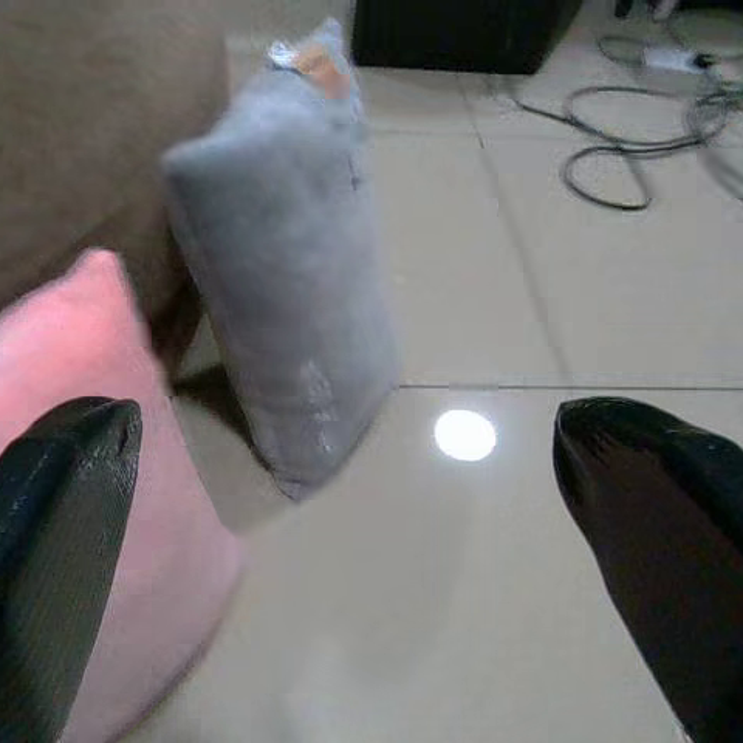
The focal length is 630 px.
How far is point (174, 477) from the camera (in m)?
0.42
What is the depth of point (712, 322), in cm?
85.7
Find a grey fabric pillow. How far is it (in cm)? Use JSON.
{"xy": [277, 263], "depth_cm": 49.8}
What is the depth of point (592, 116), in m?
1.16
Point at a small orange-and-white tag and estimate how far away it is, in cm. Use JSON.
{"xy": [304, 58], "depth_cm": 52.2}
